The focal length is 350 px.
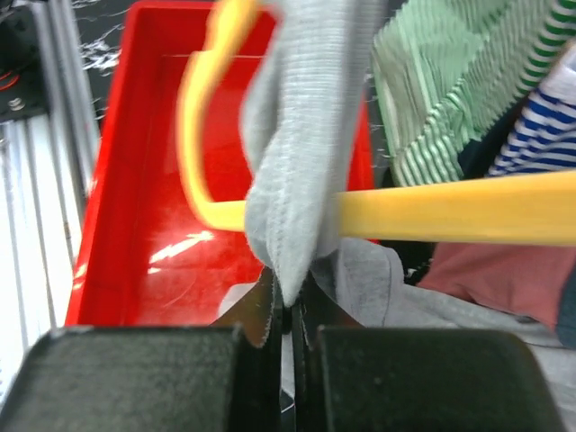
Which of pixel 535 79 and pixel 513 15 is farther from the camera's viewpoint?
pixel 513 15

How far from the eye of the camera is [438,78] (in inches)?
18.06

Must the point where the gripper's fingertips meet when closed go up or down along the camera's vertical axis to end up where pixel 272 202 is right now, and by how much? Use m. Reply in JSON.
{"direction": "up", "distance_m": 0.024}

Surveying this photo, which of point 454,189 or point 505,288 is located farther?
point 505,288

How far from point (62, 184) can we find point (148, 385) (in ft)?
1.649

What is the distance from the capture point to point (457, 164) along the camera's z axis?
0.407 meters

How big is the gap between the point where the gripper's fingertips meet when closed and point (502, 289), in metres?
0.170

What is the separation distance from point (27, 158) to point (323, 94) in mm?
507

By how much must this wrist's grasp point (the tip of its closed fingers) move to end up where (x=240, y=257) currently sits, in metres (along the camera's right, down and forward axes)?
(-0.058, 0.025, 0.266)

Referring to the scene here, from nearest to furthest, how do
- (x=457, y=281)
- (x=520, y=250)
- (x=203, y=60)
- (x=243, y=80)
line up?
(x=203, y=60)
(x=520, y=250)
(x=457, y=281)
(x=243, y=80)

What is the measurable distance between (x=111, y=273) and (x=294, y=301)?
1.109 feet

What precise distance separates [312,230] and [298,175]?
0.016 meters

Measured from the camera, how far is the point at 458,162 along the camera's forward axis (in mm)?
406

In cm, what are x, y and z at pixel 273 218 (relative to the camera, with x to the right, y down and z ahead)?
(-0.5, 0.0, 10.1)

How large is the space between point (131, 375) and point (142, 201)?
17.22 inches

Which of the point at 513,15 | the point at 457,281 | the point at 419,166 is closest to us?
the point at 457,281

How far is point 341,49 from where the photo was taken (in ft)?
0.292

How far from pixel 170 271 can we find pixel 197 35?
31.9 cm

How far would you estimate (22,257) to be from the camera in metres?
0.411

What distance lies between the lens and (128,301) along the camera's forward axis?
15.54 inches

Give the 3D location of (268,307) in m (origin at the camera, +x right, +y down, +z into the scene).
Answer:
(-0.006, 0.022, 0.090)

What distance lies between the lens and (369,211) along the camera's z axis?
3.67 inches

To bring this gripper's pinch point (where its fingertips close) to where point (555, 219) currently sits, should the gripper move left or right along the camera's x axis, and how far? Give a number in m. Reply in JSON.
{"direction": "right", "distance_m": 0.049}

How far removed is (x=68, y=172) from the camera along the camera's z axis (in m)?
0.450

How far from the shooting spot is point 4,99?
46.9 cm

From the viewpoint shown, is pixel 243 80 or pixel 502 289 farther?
pixel 243 80

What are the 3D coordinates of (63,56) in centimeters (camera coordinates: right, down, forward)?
(-33.5, -24.0, 51.1)
